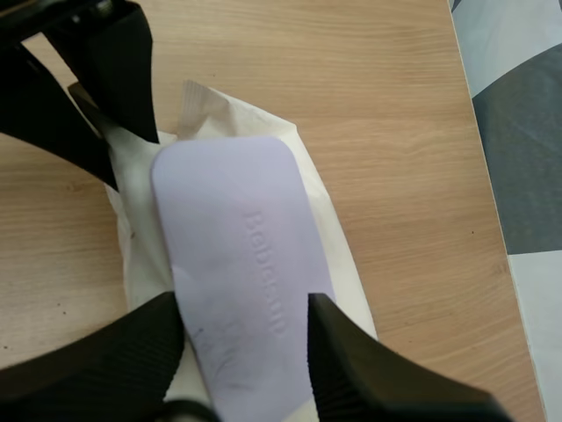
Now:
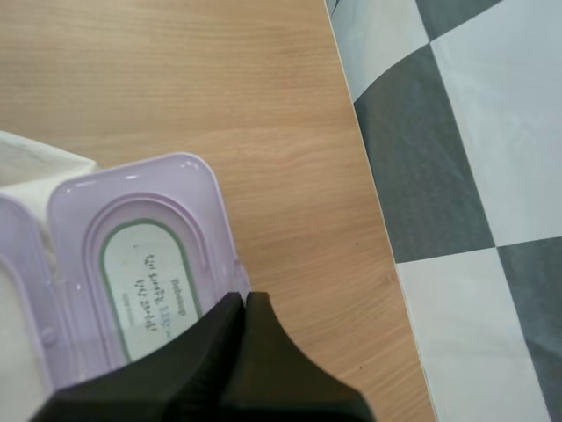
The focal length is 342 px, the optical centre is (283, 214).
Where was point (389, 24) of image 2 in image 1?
[522, 21]
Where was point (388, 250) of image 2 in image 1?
[501, 241]
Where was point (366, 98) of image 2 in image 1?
[488, 93]
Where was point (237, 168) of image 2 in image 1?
[371, 154]
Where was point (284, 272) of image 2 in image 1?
[409, 251]
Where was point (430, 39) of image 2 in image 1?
out of view
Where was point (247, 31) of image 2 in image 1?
[380, 30]
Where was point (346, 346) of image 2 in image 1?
[460, 326]
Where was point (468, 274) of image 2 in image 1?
out of view
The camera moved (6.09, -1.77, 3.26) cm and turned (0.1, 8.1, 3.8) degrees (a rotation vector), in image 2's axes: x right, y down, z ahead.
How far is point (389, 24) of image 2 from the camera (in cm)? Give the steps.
In image 1: (522, 21)
Lens distortion: small
Without the rotation = (522, 21) rotated by (-0.1, -8.1, -3.8) degrees = (444, 24)
Disparity in x = 444 − 389 = 55 px
Pixels from centre = 444 − 283 = 161 px
Depth = (focal length × move right − pixels from centre × move ahead) / disparity = (342 × 6.09 − 161 × 3.26) / 55 = (2082.78 − 524.86) / 55 = 1557.92 / 55 = 28.3 cm
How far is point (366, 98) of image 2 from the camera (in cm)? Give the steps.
In image 1: (488, 93)
Lens distortion: small
Without the rotation = (488, 93) rotated by (-0.1, -8.1, -3.8) degrees = (419, 91)
Disparity in x = 419 − 366 = 53 px
Pixels from centre = 419 − 283 = 136 px
Depth = (focal length × move right − pixels from centre × move ahead) / disparity = (342 × 6.09 − 136 × 3.26) / 53 = (2082.78 − 443.36) / 53 = 1639.42 / 53 = 30.9 cm
